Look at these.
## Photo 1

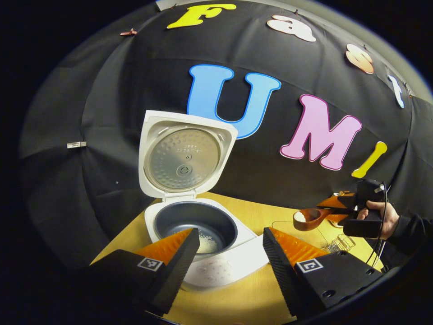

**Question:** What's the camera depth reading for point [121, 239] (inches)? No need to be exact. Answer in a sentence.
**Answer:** Its depth is about 13 inches.

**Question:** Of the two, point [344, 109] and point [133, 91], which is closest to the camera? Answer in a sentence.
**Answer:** Point [344, 109] is nearer.

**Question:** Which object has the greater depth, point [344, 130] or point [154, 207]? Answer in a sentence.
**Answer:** Point [344, 130] is further away.

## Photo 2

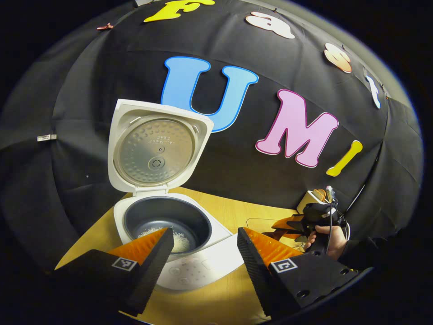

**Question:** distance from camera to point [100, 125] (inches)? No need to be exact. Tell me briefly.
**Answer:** 19 inches.

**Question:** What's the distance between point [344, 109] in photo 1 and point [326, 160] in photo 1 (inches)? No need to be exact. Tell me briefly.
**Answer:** Straight line: 11 inches.

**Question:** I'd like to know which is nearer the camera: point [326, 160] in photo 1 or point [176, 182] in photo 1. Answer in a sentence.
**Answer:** That's point [176, 182] in photo 1.

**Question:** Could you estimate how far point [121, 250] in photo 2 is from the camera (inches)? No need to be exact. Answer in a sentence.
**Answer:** Its depth is about 3 inches.

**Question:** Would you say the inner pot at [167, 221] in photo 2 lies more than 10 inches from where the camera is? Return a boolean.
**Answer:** True

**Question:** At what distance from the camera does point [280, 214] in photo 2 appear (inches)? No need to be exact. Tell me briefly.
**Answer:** Around 28 inches.

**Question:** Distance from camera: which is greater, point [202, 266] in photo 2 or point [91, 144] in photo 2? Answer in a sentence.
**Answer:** The more distant is point [91, 144] in photo 2.

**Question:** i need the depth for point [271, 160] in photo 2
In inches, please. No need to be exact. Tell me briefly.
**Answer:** Close to 24 inches.

